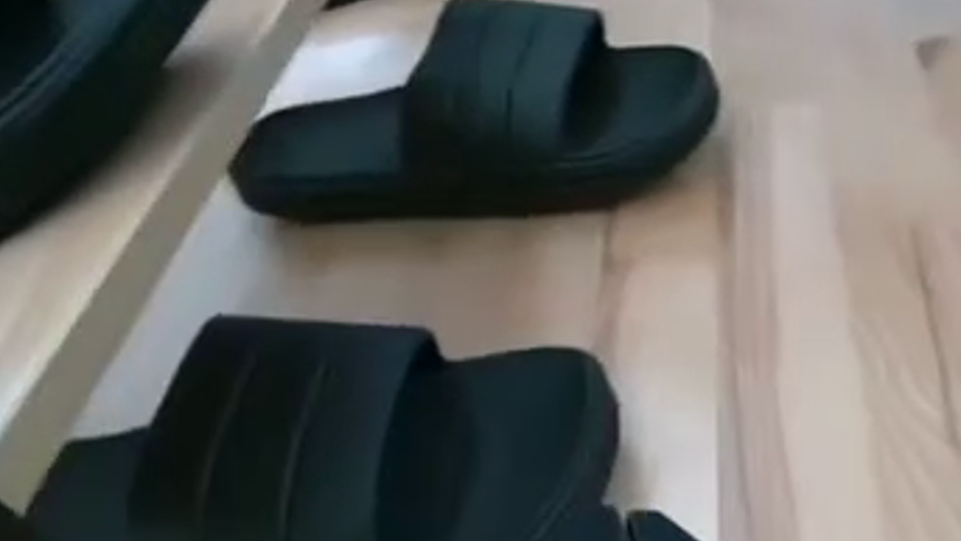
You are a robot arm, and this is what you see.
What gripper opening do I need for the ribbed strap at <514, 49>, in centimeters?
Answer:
about 7.9 centimeters
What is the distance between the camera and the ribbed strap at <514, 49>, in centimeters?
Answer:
about 42.1 centimeters
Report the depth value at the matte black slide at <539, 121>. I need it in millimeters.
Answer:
about 397 millimeters
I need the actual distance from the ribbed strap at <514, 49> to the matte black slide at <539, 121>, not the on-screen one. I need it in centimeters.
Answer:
about 4.8 centimeters
